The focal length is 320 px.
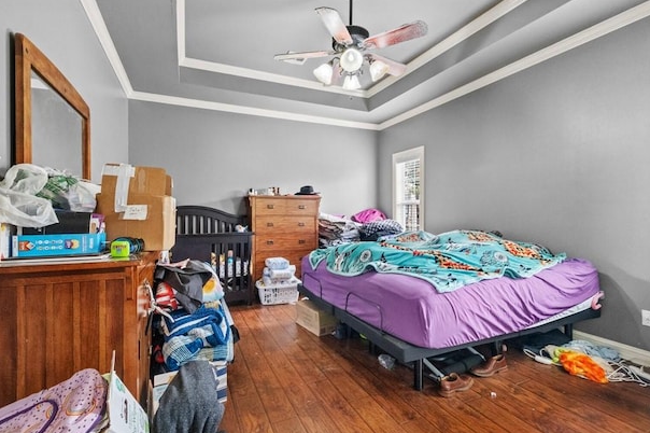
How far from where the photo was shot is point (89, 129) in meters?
2.24

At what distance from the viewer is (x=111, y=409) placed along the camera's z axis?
0.85m

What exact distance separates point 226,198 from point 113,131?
1533mm

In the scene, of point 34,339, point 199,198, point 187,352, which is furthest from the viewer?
point 199,198

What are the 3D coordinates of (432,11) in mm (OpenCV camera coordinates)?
(953, -1826, 2827)

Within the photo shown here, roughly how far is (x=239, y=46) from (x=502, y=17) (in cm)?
252

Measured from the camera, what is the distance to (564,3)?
2229 mm

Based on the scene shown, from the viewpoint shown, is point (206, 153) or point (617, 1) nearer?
point (617, 1)

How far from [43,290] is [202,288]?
901 millimetres

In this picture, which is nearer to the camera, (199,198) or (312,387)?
(312,387)

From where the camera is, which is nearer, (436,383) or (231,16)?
(436,383)

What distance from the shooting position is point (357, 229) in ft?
14.2

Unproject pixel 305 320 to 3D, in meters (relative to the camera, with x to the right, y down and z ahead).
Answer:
(-0.19, 0.99, 3.00)

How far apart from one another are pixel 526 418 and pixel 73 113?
3117 millimetres

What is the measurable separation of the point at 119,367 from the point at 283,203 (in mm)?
3113

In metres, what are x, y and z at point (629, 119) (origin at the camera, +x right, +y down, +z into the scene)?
(2.27, -0.73, 2.36)

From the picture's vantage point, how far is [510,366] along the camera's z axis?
88.1 inches

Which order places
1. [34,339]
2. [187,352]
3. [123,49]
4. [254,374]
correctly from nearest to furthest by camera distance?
[34,339]
[187,352]
[254,374]
[123,49]

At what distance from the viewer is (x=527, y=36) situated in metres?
2.65

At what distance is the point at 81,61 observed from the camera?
7.04 feet

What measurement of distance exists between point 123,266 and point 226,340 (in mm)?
939

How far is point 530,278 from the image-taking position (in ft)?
7.23

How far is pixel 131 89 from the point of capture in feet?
12.3
